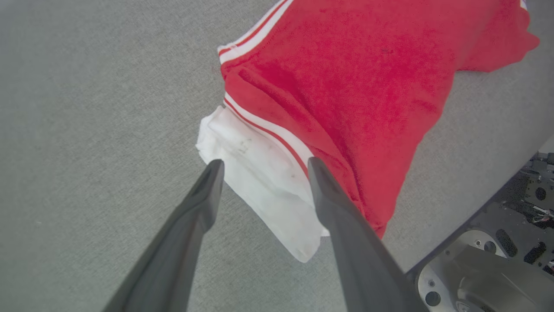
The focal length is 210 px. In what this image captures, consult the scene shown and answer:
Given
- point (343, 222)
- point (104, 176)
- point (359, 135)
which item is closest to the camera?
point (343, 222)

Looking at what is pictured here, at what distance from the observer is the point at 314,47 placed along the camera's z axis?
16.5 cm

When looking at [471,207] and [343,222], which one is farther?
[471,207]

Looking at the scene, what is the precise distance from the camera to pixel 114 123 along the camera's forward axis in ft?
0.620

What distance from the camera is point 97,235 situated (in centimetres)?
17.9

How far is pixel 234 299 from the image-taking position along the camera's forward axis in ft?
0.585

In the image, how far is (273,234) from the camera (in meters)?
0.181

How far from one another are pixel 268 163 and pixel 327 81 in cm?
7.9

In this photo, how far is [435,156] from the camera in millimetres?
191

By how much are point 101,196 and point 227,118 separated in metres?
0.134

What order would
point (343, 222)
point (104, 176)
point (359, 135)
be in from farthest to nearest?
point (104, 176) > point (359, 135) > point (343, 222)

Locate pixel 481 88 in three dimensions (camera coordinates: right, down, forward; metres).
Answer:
(0.197, -0.058, 0.196)

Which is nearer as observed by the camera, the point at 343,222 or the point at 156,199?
the point at 343,222

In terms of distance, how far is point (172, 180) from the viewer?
7.17 inches

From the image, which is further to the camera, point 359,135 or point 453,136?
point 453,136

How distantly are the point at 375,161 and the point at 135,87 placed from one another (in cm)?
21.8

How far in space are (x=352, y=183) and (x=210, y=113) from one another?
133mm

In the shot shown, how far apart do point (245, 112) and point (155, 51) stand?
0.112m

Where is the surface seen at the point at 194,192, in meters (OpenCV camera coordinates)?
(-0.033, 0.018, 0.085)

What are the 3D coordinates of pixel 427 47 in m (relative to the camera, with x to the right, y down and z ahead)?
(0.110, -0.074, 0.150)

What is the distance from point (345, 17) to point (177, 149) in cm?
17.2

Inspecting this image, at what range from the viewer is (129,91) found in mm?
192

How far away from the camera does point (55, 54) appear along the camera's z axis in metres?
0.204
